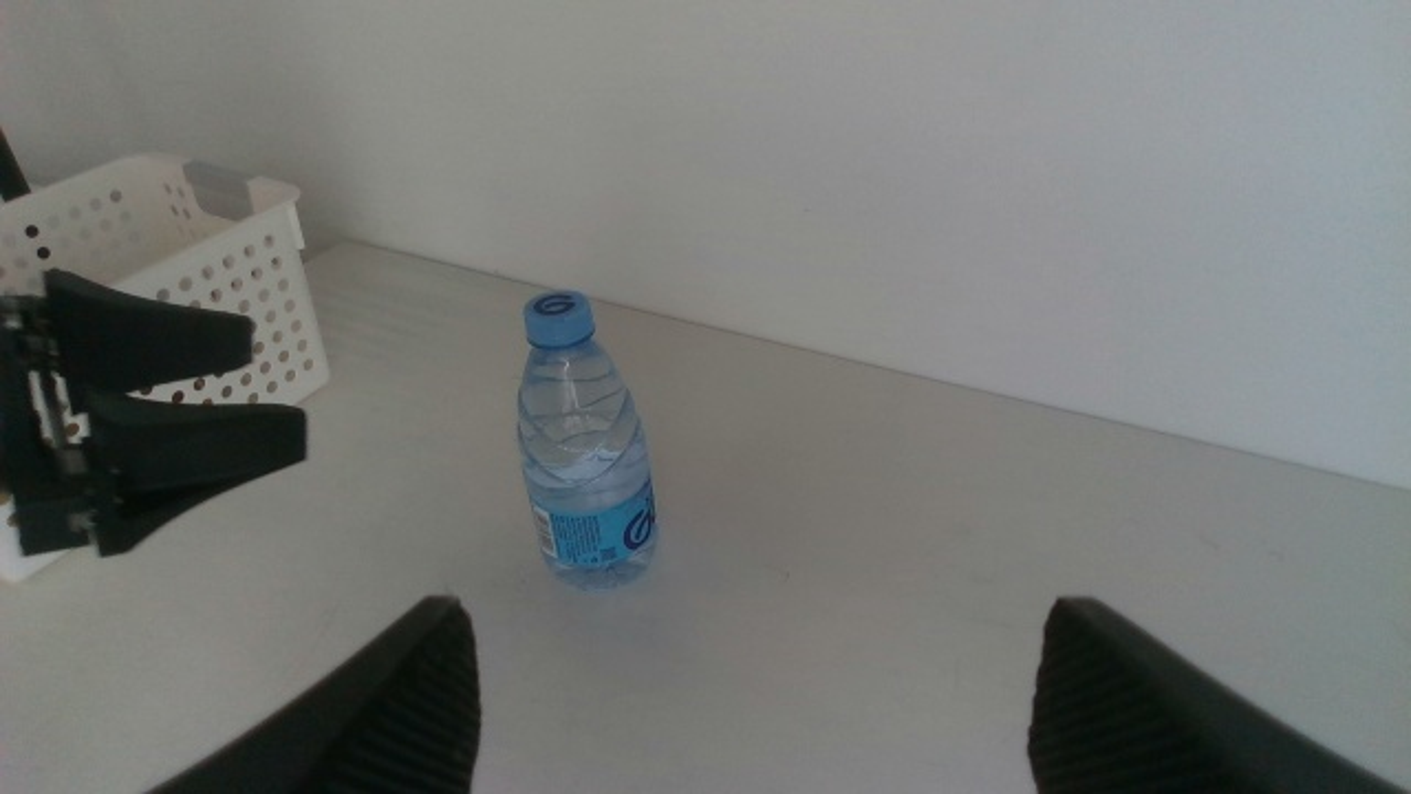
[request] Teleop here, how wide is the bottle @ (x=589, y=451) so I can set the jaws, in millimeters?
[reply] 63 millimeters
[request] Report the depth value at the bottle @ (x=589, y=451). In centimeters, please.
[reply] 48 centimeters
